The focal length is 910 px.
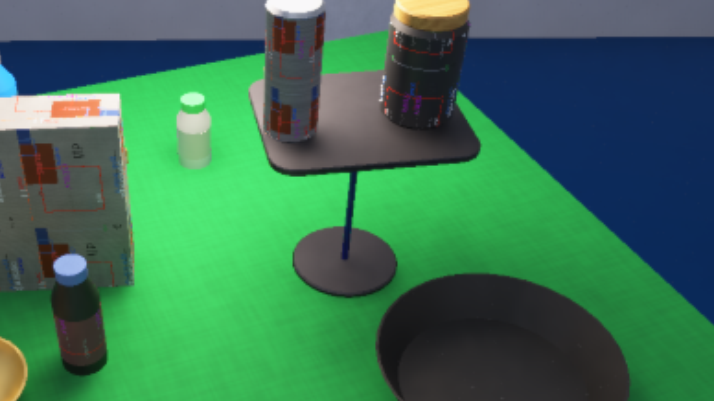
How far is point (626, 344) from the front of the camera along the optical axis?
3.227ft

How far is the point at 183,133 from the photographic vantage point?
1141 mm

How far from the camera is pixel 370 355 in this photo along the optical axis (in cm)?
93.5

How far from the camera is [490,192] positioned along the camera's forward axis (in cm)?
118.3

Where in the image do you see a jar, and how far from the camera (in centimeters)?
(424, 57), 86.2 centimeters

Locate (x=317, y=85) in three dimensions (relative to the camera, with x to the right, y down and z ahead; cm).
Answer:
(-3.8, -10.6, 85.5)

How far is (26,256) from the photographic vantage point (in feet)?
3.065

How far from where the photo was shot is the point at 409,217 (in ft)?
3.696

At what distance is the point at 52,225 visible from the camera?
0.916m

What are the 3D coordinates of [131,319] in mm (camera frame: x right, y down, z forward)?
(-241, 126, 944)

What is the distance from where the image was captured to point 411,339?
95.2cm
